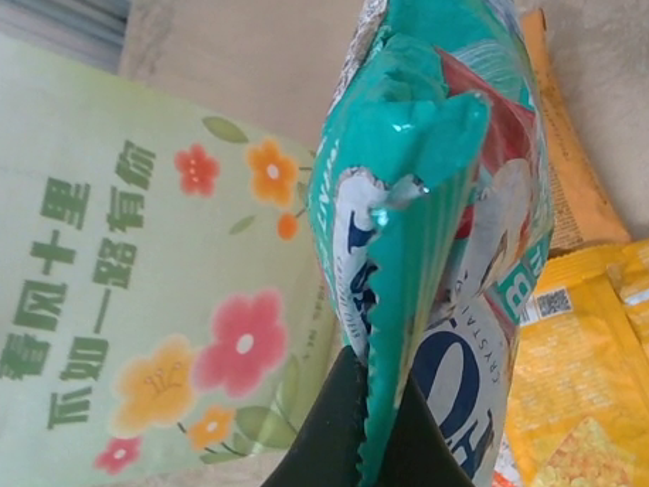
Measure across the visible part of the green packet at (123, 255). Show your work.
Actual size ~ 20.5 cm
Endpoints: (123, 81), (123, 480)
Apparent size = 480 - 81 = 399 px
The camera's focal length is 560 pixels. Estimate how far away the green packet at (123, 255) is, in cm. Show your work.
Distance = focal length * actual size / apparent size = 560 * 20.5 / 399 = 28.8 cm
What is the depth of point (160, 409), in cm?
29.3
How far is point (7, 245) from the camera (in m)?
0.223
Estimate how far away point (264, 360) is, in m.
0.341
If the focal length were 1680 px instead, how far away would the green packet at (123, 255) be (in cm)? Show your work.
Distance = focal length * actual size / apparent size = 1680 * 20.5 / 399 = 86.3 cm
